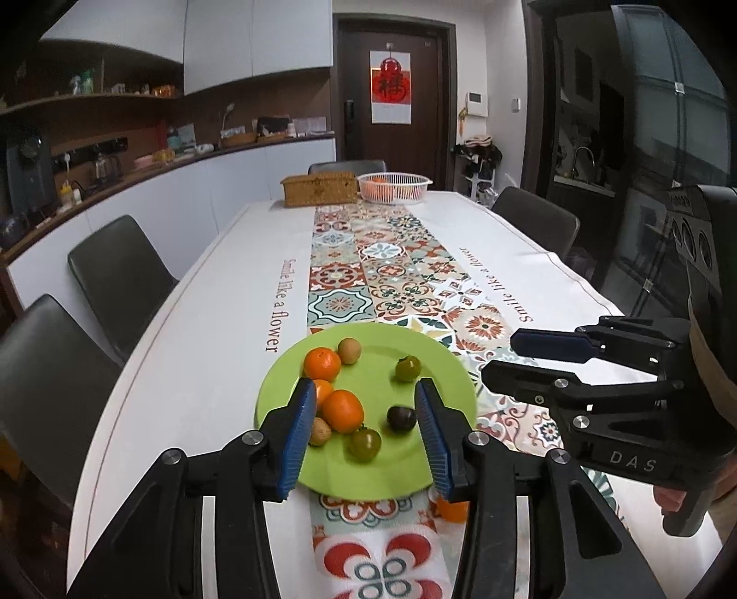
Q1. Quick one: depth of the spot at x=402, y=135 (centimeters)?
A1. Its depth is about 202.9 centimeters.

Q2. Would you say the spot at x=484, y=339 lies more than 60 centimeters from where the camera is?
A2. No

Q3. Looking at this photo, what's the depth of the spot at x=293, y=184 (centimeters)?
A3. Looks like 88.0 centimeters.

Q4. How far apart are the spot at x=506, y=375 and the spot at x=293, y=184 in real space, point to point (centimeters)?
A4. Straight line: 94.0 centimeters.

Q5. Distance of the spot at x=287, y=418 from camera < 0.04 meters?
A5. No

